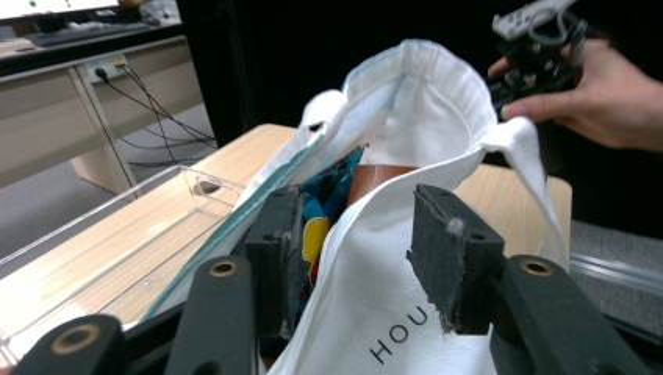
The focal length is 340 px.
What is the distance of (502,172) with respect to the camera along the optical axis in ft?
1.81

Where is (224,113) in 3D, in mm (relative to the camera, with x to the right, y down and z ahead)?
(-483, -339, 1537)

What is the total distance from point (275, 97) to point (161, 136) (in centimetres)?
110.3

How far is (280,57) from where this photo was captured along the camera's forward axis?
1.40 m

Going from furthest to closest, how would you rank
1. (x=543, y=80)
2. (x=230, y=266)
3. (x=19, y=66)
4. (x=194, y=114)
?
(x=194, y=114) > (x=19, y=66) > (x=543, y=80) > (x=230, y=266)

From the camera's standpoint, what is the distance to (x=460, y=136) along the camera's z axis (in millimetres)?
242

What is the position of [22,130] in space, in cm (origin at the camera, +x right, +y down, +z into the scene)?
(-116.9, -21.8, 127.7)

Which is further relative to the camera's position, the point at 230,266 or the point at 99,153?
the point at 99,153

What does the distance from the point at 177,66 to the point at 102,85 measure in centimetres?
36.7

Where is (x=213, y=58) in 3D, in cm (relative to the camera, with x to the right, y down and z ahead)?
(-48.3, -53.2, 138.9)

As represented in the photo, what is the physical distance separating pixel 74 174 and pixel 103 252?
2001mm

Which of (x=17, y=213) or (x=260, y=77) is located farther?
(x=17, y=213)

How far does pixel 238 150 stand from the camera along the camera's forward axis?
68.8 cm

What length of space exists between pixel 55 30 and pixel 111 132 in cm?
55.4

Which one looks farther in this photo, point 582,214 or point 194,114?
point 194,114

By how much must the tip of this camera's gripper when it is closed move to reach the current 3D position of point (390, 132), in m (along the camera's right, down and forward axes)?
(0.036, -0.051, 0.150)

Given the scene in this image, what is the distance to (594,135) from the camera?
1.000 feet

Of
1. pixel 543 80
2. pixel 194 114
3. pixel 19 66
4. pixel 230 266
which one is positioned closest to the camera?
pixel 230 266

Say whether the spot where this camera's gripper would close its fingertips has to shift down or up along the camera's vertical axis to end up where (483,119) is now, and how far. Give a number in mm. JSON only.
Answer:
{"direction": "up", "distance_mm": 54}

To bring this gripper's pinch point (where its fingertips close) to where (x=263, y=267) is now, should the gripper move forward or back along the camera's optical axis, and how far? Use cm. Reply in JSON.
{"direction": "back", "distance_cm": 3.9}

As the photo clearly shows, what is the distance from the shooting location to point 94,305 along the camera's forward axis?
0.38 m

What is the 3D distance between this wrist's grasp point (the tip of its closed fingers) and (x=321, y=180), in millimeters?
123

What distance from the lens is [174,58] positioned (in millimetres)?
1667

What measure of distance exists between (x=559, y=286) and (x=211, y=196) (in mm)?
545

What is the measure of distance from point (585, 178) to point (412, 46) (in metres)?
1.31

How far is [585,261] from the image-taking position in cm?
137.5

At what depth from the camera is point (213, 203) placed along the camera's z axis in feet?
1.75
